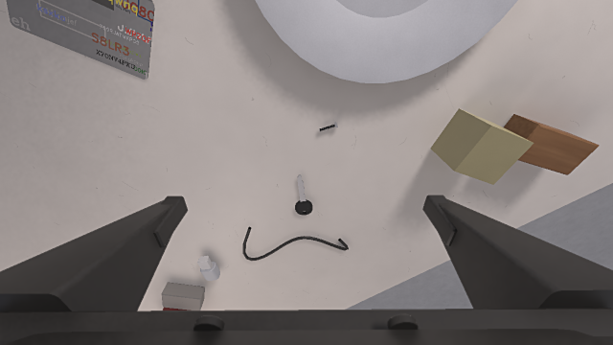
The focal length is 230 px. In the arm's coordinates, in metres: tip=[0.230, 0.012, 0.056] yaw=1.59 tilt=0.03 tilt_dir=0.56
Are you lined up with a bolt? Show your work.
Bolt: at (329, 126)
Spot straight below the gripper: (302, 109)
Error right in the picture ~ 0.022 m
Error up in the picture ~ -0.013 m
Picture right, in the arm's axes = (cos(yaw), sin(yaw)) = (cos(1.59), sin(1.59)) = (-0.019, 1.000)
Picture up, in the arm's axes = (-sin(yaw), cos(yaw)) = (-1.000, -0.019)
Move = error right * picture right + error up * picture up = 0.022 * (-0.019, 1.000) + (-0.013) * (-1.000, -0.019) = (0.013, 0.022) m
Target = tip + move = (0.230, 0.012) + (0.013, 0.022) = (0.243, 0.034) m
Distance to move = sqrt(0.013**2 + 0.022**2) = 0.026 m
Lined up (within 0.02 m)? 0.026 >= 0.02, so no
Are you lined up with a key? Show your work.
Key: at (303, 201)
Spot straight below the gripper: (302, 109)
Error right in the picture ~ -0.001 m
Error up in the picture ~ -0.095 m
Picture right, in the arm's axes = (cos(yaw), sin(yaw)) = (cos(1.59), sin(1.59)) = (-0.019, 1.000)
Picture up, in the arm's axes = (-sin(yaw), cos(yaw)) = (-1.000, -0.019)
Move = error right * picture right + error up * picture up = -0.001 * (-0.019, 1.000) + (-0.095) * (-1.000, -0.019) = (0.095, 0.001) m
Target = tip + move = (0.230, 0.012) + (0.095, 0.001) = (0.325, 0.013) m
Distance to move = sqrt(0.095**2 + 0.001**2) = 0.095 m
Lined up (within 0.02 m)? 0.095 >= 0.02, so no
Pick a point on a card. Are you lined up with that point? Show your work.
Card: at (93, 29)
Spot straight below the gripper: (302, 109)
Error right in the picture ~ -0.144 m
Error up in the picture ~ 0.057 m
Picture right, in the arm's axes = (cos(yaw), sin(yaw)) = (cos(1.59), sin(1.59)) = (-0.019, 1.000)
Picture up, in the arm's axes = (-sin(yaw), cos(yaw)) = (-1.000, -0.019)
Move = error right * picture right + error up * picture up = -0.144 * (-0.019, 1.000) + 0.057 * (-1.000, -0.019) = (-0.054, -0.145) m
Target = tip + move = (0.230, 0.012) + (-0.054, -0.145) = (0.176, -0.133) m
Distance to move = sqrt((-0.054)**2 + (-0.145)**2) = 0.155 m
Lined up (within 0.02 m)? 0.155 >= 0.02, so no
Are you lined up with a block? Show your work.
Block: at (551, 146)
Spot straight below the gripper: (302, 109)
Error right in the picture ~ 0.197 m
Error up in the picture ~ -0.022 m
Picture right, in the arm's axes = (cos(yaw), sin(yaw)) = (cos(1.59), sin(1.59)) = (-0.019, 1.000)
Picture up, in the arm's axes = (-sin(yaw), cos(yaw)) = (-1.000, -0.019)
Move = error right * picture right + error up * picture up = 0.197 * (-0.019, 1.000) + (-0.022) * (-1.000, -0.019) = (0.018, 0.197) m
Target = tip + move = (0.230, 0.012) + (0.018, 0.197) = (0.248, 0.209) m
Distance to move = sqrt(0.018**2 + 0.197**2) = 0.198 m
Lined up (within 0.02 m)? 0.198 >= 0.02, so no
